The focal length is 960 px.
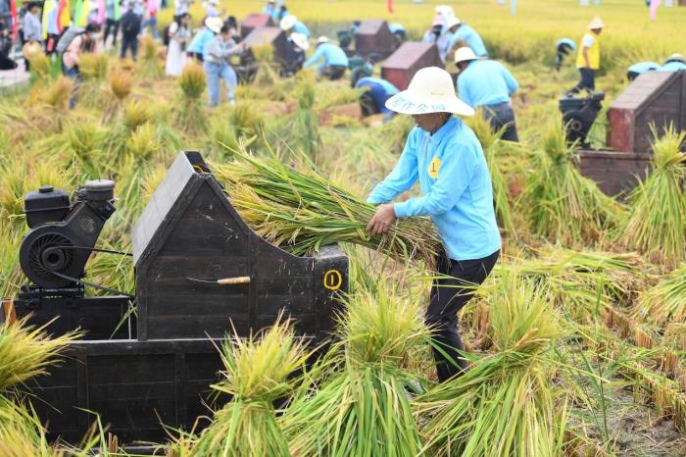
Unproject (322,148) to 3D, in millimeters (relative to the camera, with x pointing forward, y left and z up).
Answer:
(10406, 217, 864)

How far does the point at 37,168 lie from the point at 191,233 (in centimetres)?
274

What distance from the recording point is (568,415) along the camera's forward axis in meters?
4.15

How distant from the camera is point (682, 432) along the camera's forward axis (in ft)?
15.5

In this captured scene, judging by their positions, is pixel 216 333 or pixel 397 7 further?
pixel 397 7

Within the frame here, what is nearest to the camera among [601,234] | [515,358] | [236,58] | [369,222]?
[515,358]

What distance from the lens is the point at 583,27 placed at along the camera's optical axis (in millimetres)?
17328

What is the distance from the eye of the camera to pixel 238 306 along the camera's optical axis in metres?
4.29

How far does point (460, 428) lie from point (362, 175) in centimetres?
588

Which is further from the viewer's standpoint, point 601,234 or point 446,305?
point 601,234

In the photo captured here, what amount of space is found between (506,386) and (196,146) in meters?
6.22

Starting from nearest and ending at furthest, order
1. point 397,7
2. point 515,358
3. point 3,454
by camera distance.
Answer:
point 3,454
point 515,358
point 397,7

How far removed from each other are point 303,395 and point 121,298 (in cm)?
144

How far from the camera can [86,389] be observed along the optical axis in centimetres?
430

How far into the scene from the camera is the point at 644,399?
509cm

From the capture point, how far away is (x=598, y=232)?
8.06m

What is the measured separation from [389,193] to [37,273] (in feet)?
5.84

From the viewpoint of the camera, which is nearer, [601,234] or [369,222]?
[369,222]

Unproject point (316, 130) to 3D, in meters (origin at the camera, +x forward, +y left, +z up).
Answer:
(10.30, 0.29, 1.04)

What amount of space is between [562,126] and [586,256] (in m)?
2.23

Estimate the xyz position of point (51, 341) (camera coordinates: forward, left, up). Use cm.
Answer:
(404, 122, -48)

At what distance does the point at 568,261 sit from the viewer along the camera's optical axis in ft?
22.0

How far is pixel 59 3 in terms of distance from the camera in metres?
15.7
